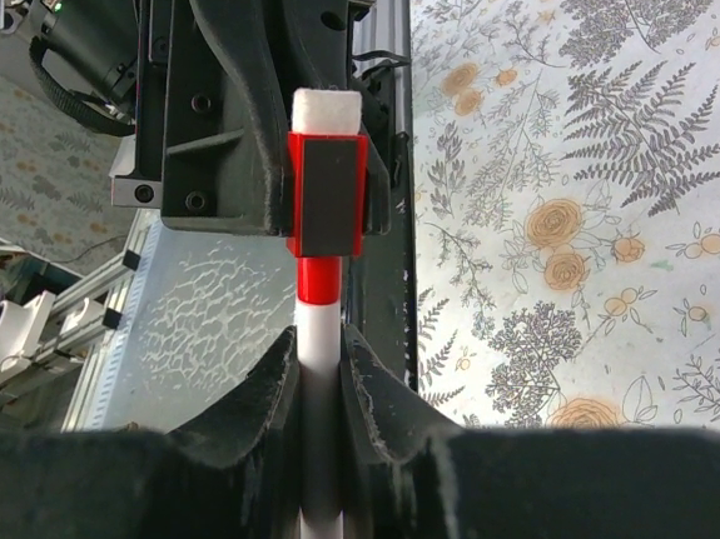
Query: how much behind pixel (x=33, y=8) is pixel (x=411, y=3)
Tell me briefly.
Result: Depth difference is 0.450 m.
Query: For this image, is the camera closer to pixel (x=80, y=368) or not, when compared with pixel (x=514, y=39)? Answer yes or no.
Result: No.
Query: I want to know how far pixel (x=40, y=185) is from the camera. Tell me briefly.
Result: It's about 2.157 m away.
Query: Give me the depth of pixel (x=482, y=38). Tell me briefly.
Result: 0.543 m or so.
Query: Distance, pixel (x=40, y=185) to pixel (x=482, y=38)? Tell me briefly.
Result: Best guess: 2.173 m.
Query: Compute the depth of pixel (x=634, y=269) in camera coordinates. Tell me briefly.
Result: It's 0.335 m away.
